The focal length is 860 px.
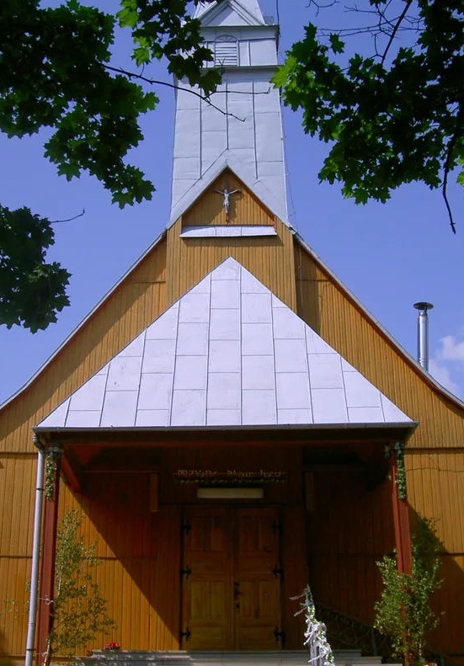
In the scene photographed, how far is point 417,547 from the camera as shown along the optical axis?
13.6 meters

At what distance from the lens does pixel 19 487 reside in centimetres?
1547

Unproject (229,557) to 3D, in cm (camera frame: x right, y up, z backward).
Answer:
(-4, -387, -1473)

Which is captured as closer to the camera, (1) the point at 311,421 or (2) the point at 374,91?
(2) the point at 374,91

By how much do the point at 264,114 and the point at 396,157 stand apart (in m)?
13.0

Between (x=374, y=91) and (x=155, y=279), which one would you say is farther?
(x=155, y=279)

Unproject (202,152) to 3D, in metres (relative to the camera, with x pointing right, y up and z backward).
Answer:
(-0.67, 4.08, -19.35)

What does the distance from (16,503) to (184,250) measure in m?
5.89

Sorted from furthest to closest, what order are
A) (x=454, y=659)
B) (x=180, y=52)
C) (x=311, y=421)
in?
(x=454, y=659)
(x=311, y=421)
(x=180, y=52)

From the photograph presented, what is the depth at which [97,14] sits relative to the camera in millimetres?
6922

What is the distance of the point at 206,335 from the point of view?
1360cm

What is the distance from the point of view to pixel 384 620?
37.6ft

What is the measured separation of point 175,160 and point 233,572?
30.5 ft

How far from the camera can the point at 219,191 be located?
17890 mm

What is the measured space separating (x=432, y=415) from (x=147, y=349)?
582 cm

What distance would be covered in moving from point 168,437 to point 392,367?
19.1 ft

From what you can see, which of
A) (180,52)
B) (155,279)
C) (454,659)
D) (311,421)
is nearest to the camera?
(180,52)

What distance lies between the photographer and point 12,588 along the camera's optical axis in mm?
14914

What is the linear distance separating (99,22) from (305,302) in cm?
1067

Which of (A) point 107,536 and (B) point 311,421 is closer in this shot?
(B) point 311,421

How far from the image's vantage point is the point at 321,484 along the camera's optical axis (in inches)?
613

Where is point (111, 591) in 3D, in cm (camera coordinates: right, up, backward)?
(-209, -449, -1482)

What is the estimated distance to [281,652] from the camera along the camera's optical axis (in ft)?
41.3
